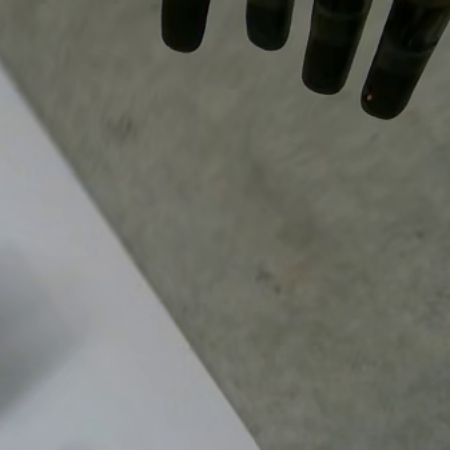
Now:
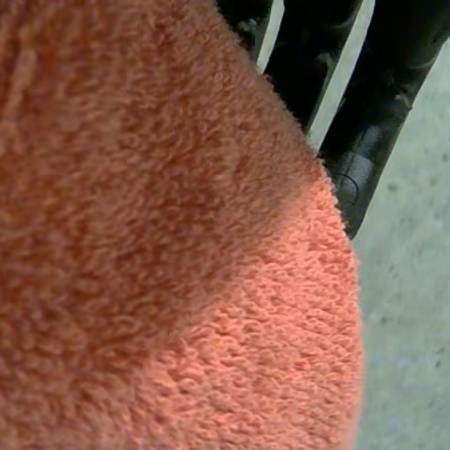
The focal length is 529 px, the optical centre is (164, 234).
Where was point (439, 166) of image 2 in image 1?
out of view
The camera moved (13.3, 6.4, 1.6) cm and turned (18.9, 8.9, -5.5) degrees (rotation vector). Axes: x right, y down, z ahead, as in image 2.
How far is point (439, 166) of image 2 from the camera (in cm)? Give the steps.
In image 1: out of view, so can't triangulate
Depth: about 46.9 cm
